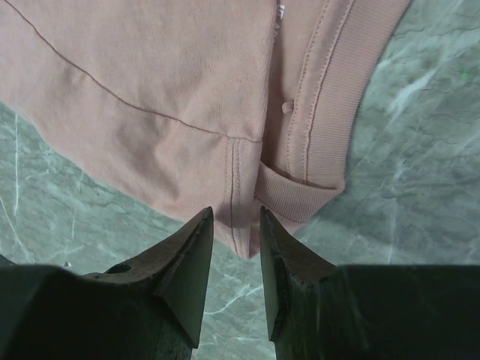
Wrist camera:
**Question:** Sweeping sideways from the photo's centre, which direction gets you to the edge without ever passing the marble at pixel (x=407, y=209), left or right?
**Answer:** Left.

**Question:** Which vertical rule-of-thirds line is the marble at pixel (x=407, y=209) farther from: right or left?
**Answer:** Left.

